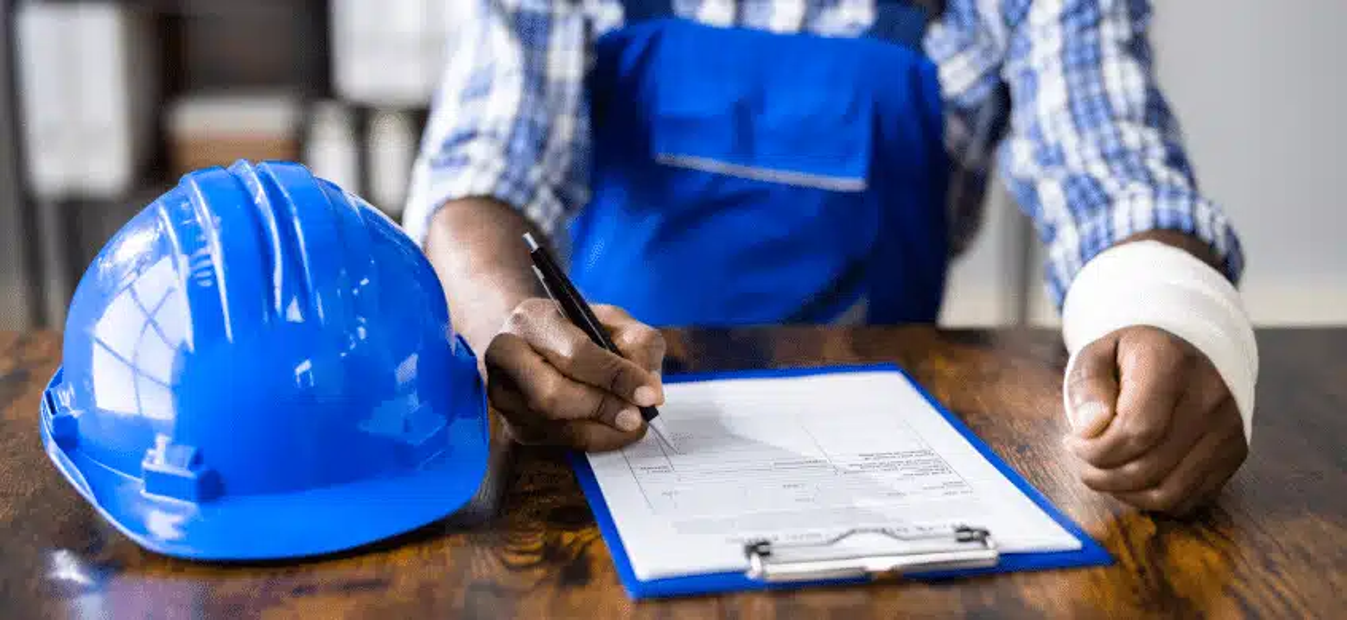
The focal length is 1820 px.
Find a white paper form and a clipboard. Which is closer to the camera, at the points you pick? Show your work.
White paper form: pixel (802, 471), depth ≈ 88.8 cm
Clipboard: pixel (851, 568), depth ≈ 78.1 cm
Compare the depths: 78.1 < 88.8
Closer to the camera: clipboard
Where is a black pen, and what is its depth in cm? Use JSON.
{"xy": [578, 312], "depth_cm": 93.9}
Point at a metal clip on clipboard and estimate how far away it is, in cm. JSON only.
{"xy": [872, 565], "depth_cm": 78.2}
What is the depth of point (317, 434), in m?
0.82
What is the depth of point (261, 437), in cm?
81.2
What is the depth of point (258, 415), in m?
0.81
